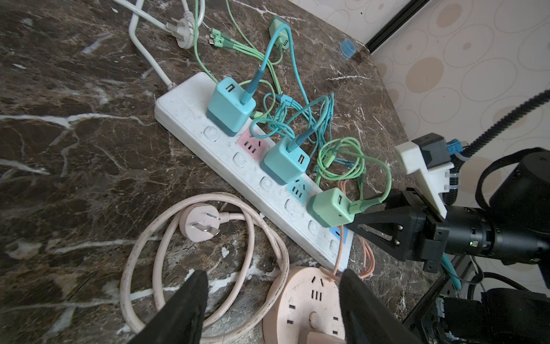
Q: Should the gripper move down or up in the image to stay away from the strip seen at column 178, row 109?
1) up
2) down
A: 2) down
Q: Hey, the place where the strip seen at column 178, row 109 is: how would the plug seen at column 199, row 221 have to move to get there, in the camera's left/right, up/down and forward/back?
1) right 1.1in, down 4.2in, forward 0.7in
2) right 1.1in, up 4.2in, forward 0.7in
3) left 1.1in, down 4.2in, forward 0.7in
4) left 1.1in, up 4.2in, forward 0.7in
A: 4) left 1.1in, up 4.2in, forward 0.7in
